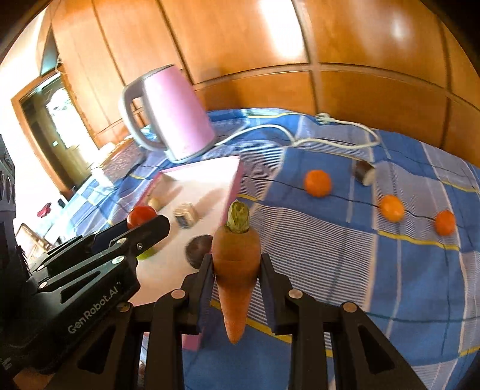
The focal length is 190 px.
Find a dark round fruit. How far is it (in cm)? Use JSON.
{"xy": [199, 247], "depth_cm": 20.9}
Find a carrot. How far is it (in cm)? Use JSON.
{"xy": [235, 244], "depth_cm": 10.7}
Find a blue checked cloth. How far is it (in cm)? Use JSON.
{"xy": [375, 267], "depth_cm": 15.6}
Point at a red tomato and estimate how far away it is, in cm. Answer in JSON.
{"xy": [144, 213], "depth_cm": 13.9}
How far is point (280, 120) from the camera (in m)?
0.440
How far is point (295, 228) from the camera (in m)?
0.226
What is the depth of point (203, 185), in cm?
33.4
